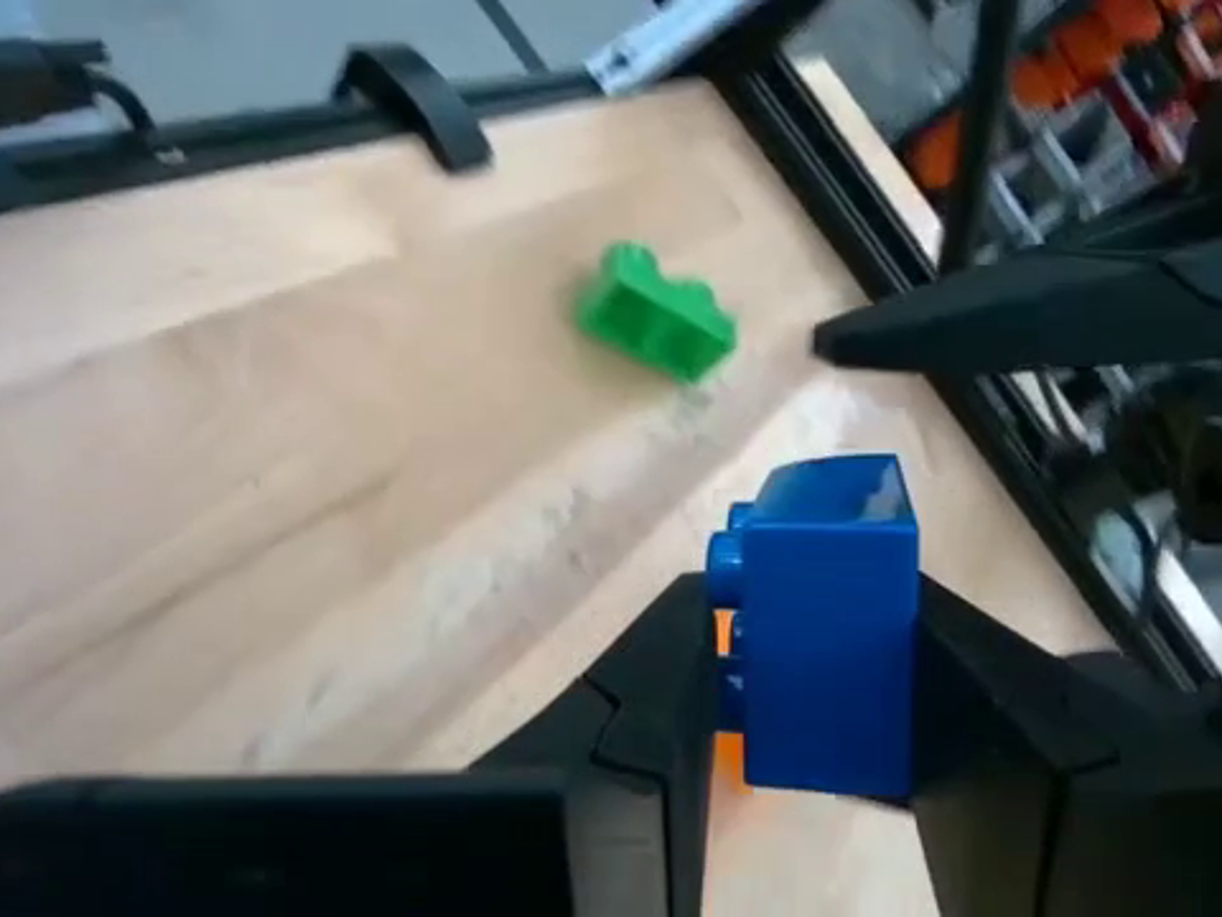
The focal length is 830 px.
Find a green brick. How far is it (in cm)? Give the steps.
Position in the image: (653, 314)
Opposite edges: (596, 278), (726, 353)
Size in pixels = √((726 - 596)² + (353 - 278)²) = 150 px
Real size ≈ 6.4 cm
Depth = focal length × real size / size in pixels = 830 × 6.4 / 150 = 35.4 cm
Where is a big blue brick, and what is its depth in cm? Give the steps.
Position in the image: (810, 559)
Opposite edges: (739, 626), (915, 626)
Size in pixels = 915 - 739 = 176 px
Real size ≈ 1.9 cm
Depth = focal length × real size / size in pixels = 830 × 1.9 / 176 = 9.0 cm
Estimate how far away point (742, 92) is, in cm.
51.6
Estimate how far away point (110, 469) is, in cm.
21.1
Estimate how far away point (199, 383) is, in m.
0.234
